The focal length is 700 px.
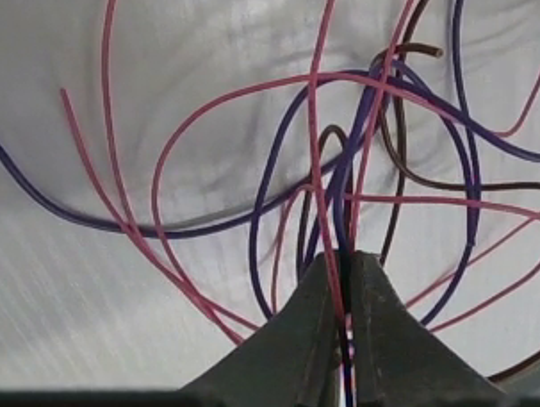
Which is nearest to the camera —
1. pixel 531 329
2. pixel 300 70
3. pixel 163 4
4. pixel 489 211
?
pixel 163 4

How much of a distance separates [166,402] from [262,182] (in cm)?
15.0

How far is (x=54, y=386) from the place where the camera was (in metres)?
0.203

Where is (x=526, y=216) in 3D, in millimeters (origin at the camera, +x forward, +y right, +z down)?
(232, 87, 5)

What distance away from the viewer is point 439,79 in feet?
0.612

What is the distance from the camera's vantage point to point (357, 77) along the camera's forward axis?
173 millimetres

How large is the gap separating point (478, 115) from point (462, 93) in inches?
0.51

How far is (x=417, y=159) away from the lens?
0.658 feet

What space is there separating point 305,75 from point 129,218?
0.057 m

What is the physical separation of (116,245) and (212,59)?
5.5 cm

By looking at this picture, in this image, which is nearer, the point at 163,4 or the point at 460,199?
the point at 163,4

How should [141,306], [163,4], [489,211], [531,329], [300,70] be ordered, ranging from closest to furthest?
1. [163,4]
2. [300,70]
3. [141,306]
4. [489,211]
5. [531,329]

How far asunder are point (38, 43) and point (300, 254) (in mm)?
92

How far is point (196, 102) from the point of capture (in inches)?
6.55

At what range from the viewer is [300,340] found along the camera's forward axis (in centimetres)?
9.4

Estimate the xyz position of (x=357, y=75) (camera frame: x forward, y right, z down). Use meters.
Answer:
(0.175, 0.021, -0.032)

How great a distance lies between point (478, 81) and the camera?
0.191 meters

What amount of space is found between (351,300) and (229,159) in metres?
0.075

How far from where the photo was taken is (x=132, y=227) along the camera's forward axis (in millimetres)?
180

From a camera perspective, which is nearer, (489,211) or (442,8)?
(442,8)

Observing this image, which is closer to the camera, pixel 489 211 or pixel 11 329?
pixel 11 329

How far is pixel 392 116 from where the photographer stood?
189 millimetres

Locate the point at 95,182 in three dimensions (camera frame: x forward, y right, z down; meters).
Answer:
(0.169, -0.042, -0.005)
